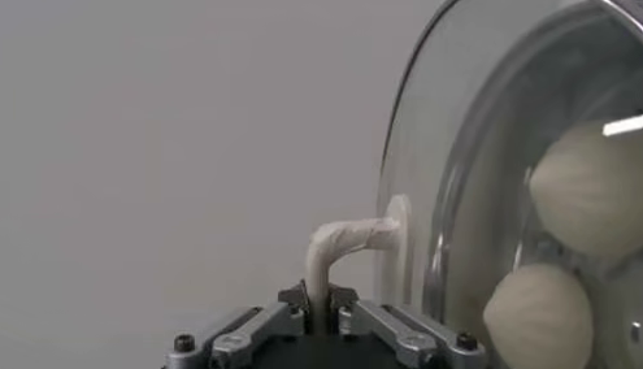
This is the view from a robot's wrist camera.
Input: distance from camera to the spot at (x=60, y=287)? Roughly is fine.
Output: 50cm
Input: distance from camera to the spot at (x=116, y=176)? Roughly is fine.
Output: 51cm
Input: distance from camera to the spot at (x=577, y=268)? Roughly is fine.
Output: 28cm
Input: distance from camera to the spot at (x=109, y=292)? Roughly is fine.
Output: 50cm
